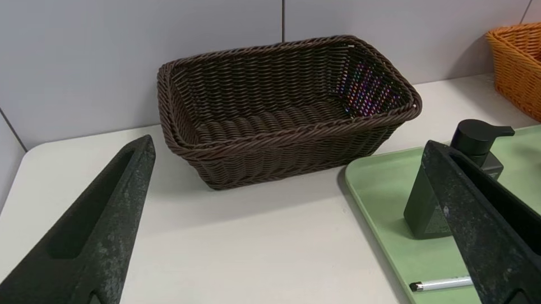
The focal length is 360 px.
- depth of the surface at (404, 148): 50.9 centimetres.
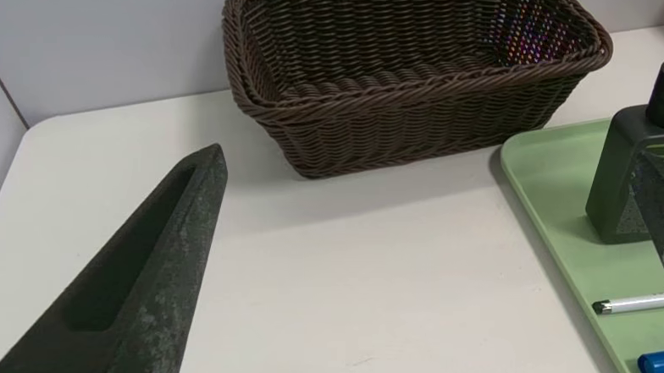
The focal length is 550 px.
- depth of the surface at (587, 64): 38.6 centimetres.
